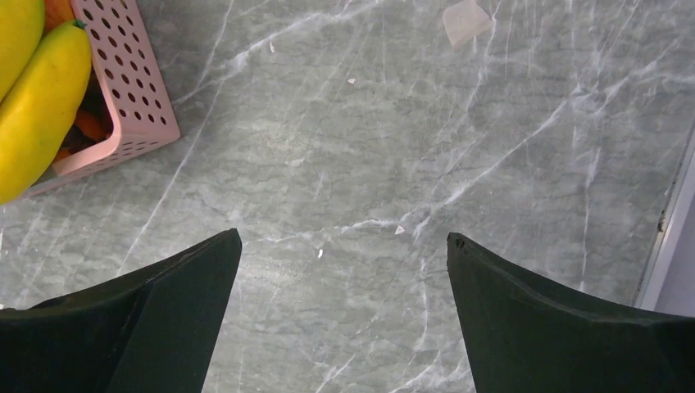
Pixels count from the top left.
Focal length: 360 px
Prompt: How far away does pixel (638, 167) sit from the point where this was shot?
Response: About 277 mm.

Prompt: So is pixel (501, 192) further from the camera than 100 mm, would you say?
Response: Yes

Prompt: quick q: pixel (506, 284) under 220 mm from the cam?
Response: Yes

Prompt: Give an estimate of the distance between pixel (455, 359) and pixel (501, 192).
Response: My estimate is 153 mm.

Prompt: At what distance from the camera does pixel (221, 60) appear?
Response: It's 318 mm away.

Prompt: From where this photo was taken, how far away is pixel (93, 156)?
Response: I'd estimate 252 mm.

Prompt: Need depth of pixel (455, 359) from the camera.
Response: The depth is 313 mm.

